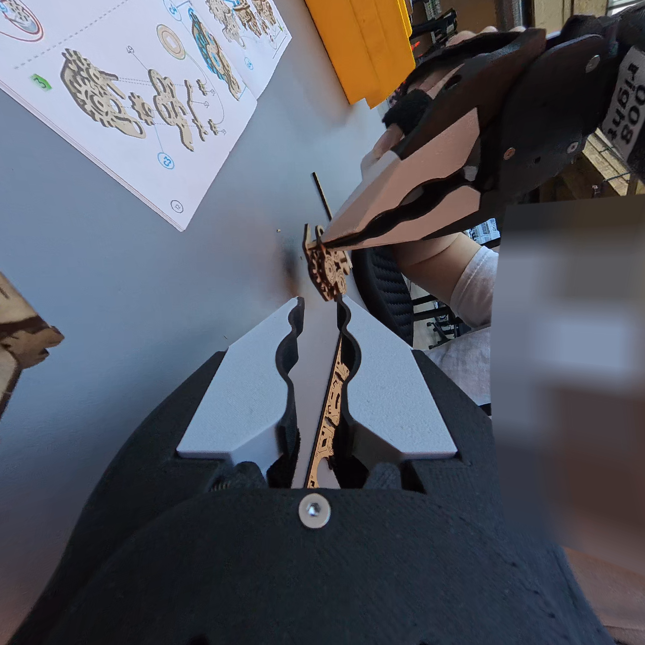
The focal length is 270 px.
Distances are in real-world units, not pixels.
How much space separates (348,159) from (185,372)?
36.8cm

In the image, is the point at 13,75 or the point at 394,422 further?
the point at 13,75

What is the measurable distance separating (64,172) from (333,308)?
19.4 cm

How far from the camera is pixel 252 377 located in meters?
0.085

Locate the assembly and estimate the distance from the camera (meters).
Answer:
[328,268], 0.190 meters

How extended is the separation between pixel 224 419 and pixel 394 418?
0.148 feet

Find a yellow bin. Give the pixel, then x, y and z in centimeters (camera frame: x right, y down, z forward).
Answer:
(366, 45), at (6.0, -37.7, 36.8)

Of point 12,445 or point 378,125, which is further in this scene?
point 378,125

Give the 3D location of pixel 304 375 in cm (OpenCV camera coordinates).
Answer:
(-1.3, 3.9, 20.0)

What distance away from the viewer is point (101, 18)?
12.2cm

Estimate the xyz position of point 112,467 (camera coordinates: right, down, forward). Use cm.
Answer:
(-4.8, 3.3, 6.1)

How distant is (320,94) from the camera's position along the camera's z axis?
33.6 centimetres

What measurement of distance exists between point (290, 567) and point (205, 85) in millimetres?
231

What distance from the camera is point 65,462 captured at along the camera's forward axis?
87 mm

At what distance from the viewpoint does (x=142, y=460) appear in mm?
62

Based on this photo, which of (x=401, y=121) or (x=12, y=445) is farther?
(x=401, y=121)

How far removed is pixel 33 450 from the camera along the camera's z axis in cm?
8.2

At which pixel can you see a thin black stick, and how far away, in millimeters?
[323, 197], 281 millimeters

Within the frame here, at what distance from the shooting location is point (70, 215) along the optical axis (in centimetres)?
10.1

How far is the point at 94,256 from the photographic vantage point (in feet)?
0.344
